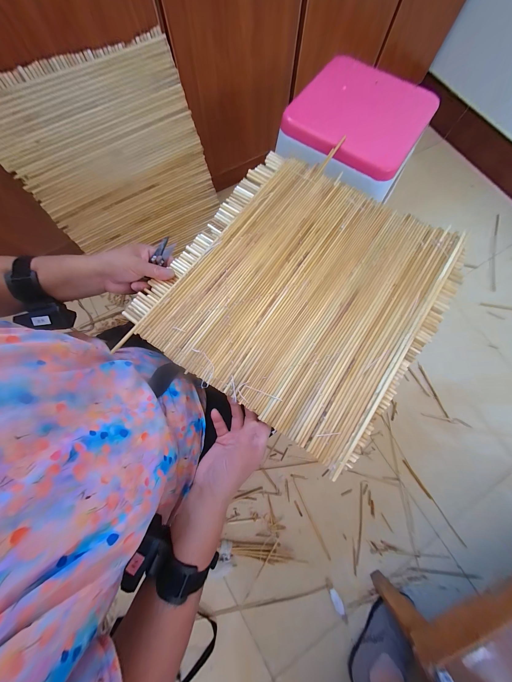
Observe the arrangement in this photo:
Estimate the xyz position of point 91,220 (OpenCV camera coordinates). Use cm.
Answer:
(-45.7, -33.6, 60.0)

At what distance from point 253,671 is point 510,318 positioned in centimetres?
141.4

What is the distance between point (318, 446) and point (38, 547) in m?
0.269

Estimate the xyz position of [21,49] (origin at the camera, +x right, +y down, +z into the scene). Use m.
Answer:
(-0.421, -0.524, 0.388)

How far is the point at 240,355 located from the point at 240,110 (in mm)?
791

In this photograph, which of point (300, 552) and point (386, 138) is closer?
point (386, 138)

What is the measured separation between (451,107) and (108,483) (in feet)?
5.712

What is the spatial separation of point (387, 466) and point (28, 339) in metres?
0.891

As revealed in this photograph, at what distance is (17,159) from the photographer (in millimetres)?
464

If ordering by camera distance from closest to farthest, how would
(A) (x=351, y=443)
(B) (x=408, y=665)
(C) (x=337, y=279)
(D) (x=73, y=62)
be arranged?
(A) (x=351, y=443), (C) (x=337, y=279), (D) (x=73, y=62), (B) (x=408, y=665)

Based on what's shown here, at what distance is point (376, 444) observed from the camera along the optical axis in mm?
695

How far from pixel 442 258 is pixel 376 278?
121 millimetres

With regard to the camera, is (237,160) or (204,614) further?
(237,160)

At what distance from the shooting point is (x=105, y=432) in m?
0.219

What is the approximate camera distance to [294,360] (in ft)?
1.049

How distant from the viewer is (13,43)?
0.380m

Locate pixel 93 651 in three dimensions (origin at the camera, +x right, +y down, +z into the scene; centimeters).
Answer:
(-13.5, 25.7, 17.9)

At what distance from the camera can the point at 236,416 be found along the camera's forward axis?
1.079ft

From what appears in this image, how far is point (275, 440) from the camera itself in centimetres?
69.6

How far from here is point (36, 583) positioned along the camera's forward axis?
0.138 meters

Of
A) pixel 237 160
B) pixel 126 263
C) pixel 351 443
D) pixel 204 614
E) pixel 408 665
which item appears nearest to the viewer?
pixel 351 443

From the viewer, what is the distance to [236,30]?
50.7 centimetres
